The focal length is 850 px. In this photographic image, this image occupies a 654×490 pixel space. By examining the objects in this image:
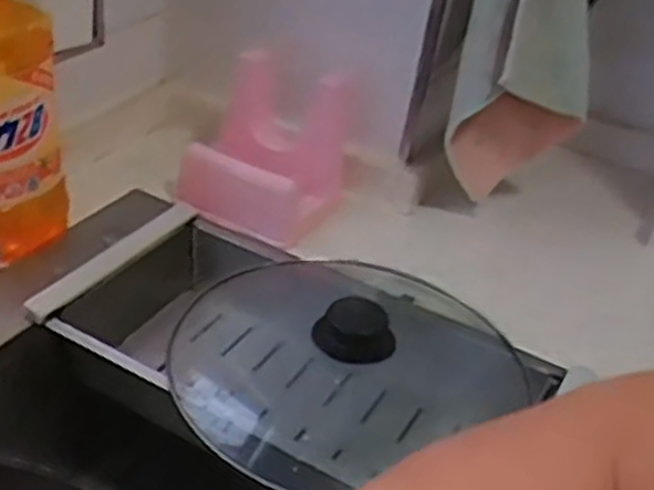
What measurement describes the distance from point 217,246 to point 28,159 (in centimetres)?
18.7

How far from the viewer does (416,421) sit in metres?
0.677

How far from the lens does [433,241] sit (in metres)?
0.799

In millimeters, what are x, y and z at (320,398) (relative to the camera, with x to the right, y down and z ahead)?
(-6, 124, 685)

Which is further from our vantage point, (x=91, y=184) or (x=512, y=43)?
(x=91, y=184)

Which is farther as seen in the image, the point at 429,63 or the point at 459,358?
the point at 429,63

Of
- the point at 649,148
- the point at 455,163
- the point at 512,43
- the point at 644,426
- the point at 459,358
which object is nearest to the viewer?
the point at 644,426

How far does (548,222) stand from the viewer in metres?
0.870

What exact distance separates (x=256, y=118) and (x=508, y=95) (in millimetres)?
246

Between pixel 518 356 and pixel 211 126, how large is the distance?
0.425m

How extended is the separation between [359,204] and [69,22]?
0.327 metres

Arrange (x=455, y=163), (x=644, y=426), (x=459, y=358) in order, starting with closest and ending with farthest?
(x=644, y=426) → (x=459, y=358) → (x=455, y=163)

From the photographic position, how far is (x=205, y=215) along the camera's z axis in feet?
2.555

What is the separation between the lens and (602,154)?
38.02 inches

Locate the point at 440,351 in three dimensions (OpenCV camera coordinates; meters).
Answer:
(0.088, 0.084, 0.681)

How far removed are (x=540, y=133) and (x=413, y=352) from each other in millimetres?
269

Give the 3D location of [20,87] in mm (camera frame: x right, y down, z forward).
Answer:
(-231, -119, 617)

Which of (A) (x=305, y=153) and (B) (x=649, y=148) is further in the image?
(B) (x=649, y=148)

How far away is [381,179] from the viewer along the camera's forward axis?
0.835 m

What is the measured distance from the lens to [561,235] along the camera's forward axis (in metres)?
0.858

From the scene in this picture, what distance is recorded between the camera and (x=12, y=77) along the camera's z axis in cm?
63.9

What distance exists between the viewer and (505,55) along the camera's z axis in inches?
28.99

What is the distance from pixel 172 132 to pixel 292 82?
0.174 metres
